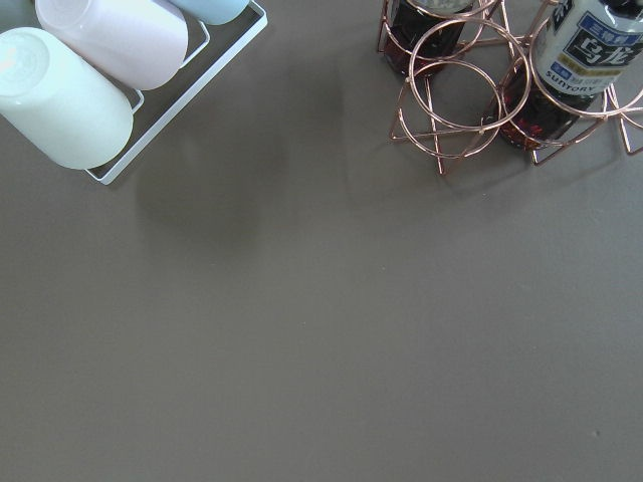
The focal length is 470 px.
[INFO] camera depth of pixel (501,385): 0.411 metres
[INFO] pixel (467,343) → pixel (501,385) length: 0.045 metres
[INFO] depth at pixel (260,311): 0.425 metres
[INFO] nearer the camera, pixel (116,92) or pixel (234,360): pixel (116,92)
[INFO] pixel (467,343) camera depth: 0.417 metres
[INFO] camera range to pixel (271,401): 0.411 metres
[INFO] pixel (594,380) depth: 0.411 metres
